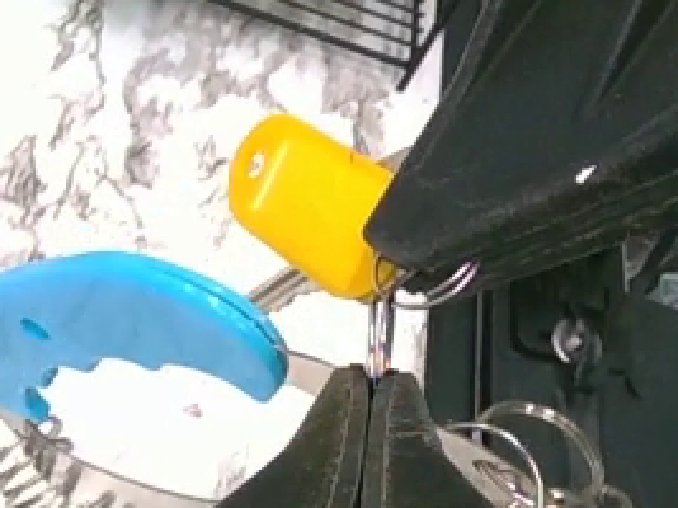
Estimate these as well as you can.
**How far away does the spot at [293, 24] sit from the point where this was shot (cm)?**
Approximately 56.8 cm.

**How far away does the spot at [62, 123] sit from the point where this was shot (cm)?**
Approximately 49.2 cm.

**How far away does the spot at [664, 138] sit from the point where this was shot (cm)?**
Approximately 12.2 cm.

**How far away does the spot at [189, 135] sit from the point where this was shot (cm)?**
Approximately 51.4 cm.

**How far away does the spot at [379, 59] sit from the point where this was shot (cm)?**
Approximately 58.4 cm.

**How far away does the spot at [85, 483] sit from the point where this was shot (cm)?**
Approximately 41.2 cm.

